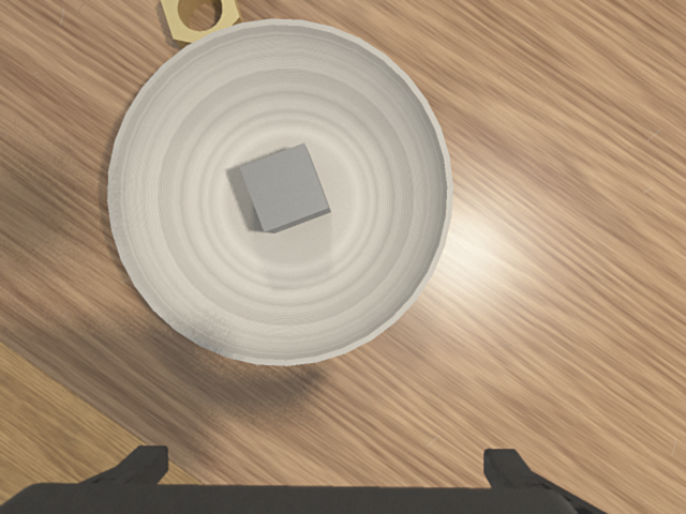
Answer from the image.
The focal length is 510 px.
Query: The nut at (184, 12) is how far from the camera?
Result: About 29.0cm.
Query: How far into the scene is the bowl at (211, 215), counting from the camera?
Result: About 29.7cm.
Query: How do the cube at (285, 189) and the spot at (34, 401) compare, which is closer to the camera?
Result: The cube at (285, 189).
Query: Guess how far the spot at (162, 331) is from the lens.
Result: About 30.4cm.
